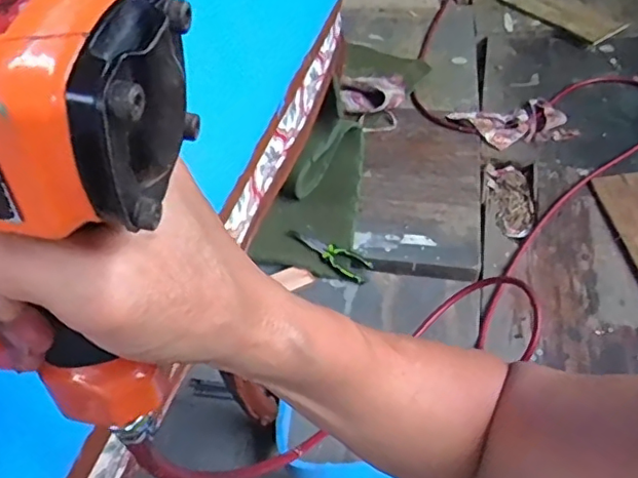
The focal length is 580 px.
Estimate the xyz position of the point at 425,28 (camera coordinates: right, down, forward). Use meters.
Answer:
(0.357, -0.705, 1.921)

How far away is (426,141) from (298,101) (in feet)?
1.989

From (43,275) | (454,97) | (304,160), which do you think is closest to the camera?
(43,275)

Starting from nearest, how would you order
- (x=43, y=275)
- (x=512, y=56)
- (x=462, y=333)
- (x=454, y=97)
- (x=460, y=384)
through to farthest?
1. (x=43, y=275)
2. (x=460, y=384)
3. (x=462, y=333)
4. (x=454, y=97)
5. (x=512, y=56)

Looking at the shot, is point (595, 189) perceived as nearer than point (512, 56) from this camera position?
Yes

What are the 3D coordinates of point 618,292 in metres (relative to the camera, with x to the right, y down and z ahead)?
(0.630, 0.113, 1.182)

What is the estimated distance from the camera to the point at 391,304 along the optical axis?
1203 mm

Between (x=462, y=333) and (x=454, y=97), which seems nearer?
(x=462, y=333)

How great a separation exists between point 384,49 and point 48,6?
182.7 cm

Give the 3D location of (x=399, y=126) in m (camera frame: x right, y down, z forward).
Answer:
(0.215, -0.301, 1.548)

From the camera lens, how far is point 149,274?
0.175 metres

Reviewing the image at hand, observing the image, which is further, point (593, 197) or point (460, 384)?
point (593, 197)

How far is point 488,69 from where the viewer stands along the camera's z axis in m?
1.753

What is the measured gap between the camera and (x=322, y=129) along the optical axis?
4.387 ft

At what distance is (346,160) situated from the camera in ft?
4.637

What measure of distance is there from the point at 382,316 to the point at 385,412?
2.956ft

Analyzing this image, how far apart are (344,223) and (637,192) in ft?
2.282

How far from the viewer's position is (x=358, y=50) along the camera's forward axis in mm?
1816

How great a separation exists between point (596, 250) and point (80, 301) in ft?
4.197

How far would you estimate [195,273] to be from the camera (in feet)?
0.627

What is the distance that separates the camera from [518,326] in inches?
45.25

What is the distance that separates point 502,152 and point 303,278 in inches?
25.88

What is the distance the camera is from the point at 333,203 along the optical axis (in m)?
1.325
